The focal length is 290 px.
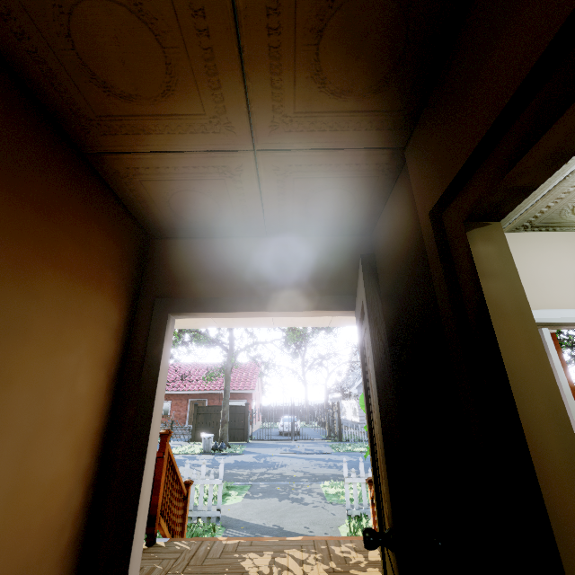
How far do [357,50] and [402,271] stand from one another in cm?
116

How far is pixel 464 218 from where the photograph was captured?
1.14 meters

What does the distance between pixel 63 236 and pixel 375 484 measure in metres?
2.22

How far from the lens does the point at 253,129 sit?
5.03 feet

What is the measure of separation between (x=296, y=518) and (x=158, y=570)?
15.4 ft

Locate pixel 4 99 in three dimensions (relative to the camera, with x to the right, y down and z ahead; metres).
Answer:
(-1.19, -0.79, 1.21)

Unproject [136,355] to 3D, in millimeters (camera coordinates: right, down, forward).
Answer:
(-1110, 497, 2107)

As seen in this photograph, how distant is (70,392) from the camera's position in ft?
5.10

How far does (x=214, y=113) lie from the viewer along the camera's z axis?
145 cm

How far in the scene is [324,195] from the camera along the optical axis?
202 centimetres

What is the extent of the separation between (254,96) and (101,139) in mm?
899

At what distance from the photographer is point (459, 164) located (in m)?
1.12

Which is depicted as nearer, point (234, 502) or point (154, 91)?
point (154, 91)

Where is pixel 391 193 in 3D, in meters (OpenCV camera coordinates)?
(0.71, -0.65, 1.98)

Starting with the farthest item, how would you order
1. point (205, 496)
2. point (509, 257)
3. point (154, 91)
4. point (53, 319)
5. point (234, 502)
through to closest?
point (205, 496) → point (234, 502) → point (53, 319) → point (154, 91) → point (509, 257)

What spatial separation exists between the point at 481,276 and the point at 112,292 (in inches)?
82.2

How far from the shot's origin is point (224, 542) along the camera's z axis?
10.9 feet

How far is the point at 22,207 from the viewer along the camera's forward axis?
1.29 metres

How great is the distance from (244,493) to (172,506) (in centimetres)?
571

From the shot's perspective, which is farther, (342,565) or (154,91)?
(342,565)

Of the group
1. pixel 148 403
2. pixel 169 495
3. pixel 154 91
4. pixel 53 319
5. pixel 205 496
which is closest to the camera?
pixel 154 91

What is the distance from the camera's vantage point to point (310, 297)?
2.25 m

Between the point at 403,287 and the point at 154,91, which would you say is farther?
the point at 403,287
